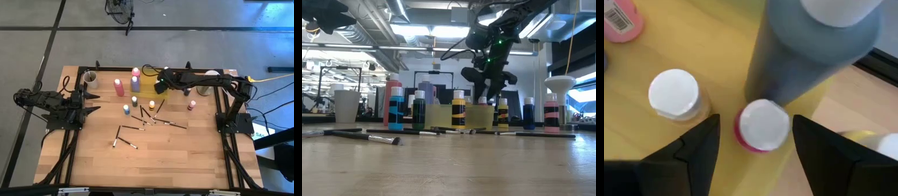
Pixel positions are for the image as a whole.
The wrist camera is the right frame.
Relative to the camera, the tall grey bottle located at <805, 51> sits at a depth of 2.8 inches.
The real-world width of the red bottle located at <758, 126> is close to 1.1 inches.
Measured in 3D, the distance from the red bottle located at <758, 126> to the tall grey bottle located at <805, 51> is 1.8 inches.
